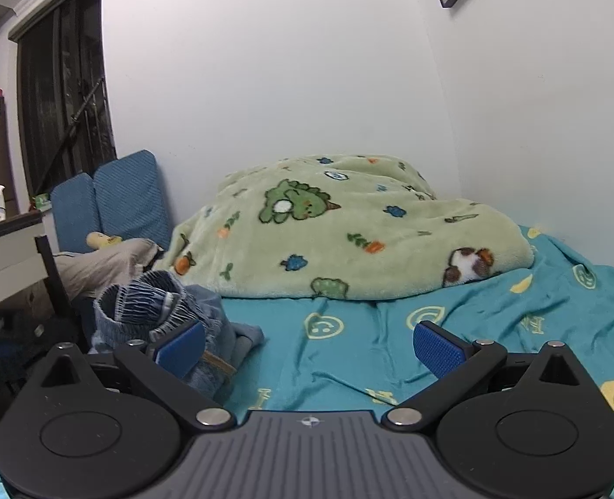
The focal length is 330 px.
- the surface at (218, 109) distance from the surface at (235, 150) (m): 0.19
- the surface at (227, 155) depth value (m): 1.25
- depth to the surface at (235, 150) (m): 1.24
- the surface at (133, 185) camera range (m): 1.23
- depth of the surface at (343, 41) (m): 1.10
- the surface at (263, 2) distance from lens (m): 1.07
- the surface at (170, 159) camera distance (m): 1.27
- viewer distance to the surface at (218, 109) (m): 1.20
